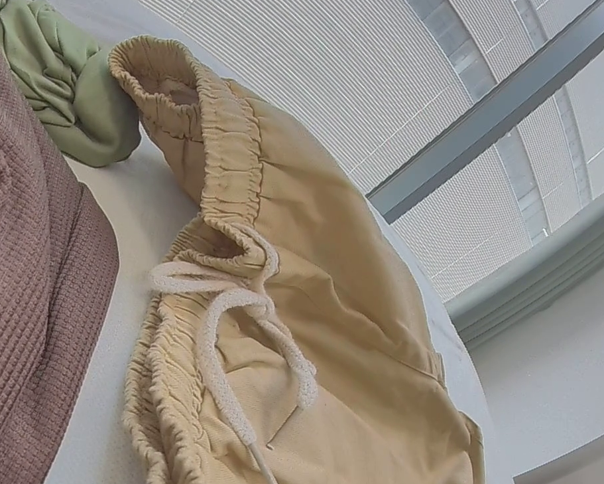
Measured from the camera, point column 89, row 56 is 0.163 meters away.
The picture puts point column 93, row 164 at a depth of 0.167 meters.
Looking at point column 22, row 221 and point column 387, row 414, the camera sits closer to point column 22, row 221.
